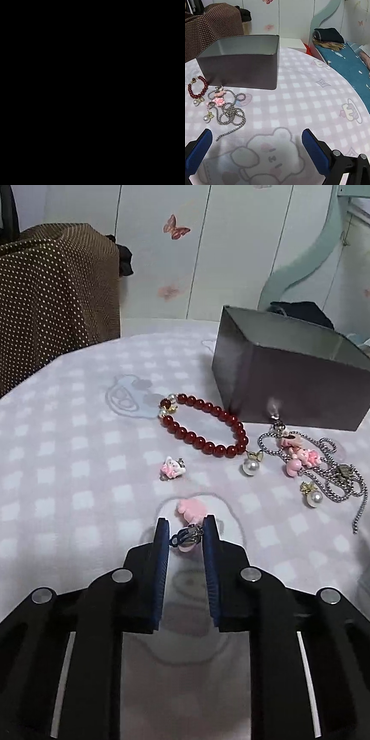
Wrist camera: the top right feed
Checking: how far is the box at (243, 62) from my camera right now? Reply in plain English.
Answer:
The box at (243, 62) lies at roughly 15.5 centimeters from the camera.
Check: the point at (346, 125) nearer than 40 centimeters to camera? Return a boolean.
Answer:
True
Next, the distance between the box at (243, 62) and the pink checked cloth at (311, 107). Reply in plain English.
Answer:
Going straight from the box at (243, 62) to the pink checked cloth at (311, 107) covers 12.5 centimeters.
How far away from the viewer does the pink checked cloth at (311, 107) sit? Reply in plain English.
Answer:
The pink checked cloth at (311, 107) has a depth from the camera of 17.1 centimeters.
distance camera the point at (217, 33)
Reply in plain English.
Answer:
The z-distance from the camera to the point at (217, 33) is 54.6 centimeters.
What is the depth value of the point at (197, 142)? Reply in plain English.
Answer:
The photo places the point at (197, 142) at a depth of 6.7 centimeters.
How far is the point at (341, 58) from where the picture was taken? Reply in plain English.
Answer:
Looking through the camera, the point at (341, 58) is about 89.1 centimeters away.
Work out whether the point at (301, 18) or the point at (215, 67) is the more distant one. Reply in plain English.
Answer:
Comparing the point at (215, 67) and the point at (301, 18), the more distant object is the point at (301, 18).
